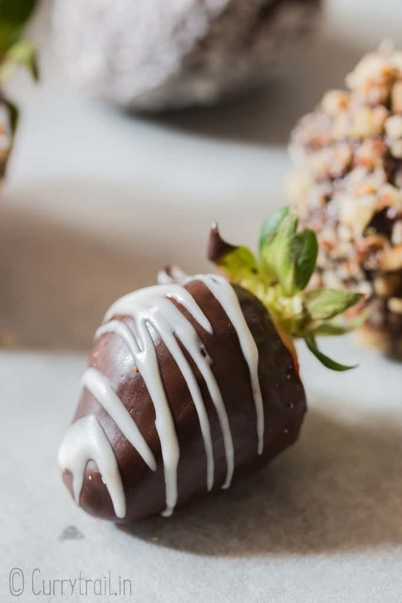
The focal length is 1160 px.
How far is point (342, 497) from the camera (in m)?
0.176
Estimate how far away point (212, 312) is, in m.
0.163
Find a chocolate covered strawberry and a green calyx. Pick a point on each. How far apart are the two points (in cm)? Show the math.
Chocolate covered strawberry: pixel (198, 378), depth ≈ 16.0 cm
Green calyx: pixel (288, 282), depth ≈ 16.8 cm
Gap in the image plane ≈ 1.9 cm
Depth gap = 16.8 - 16.0 = 0.8 cm
Total distance = √(gap in the image plane² + depth gap²) = √(1.9² + 0.8²) = 2.1 cm
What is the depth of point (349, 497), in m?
0.176
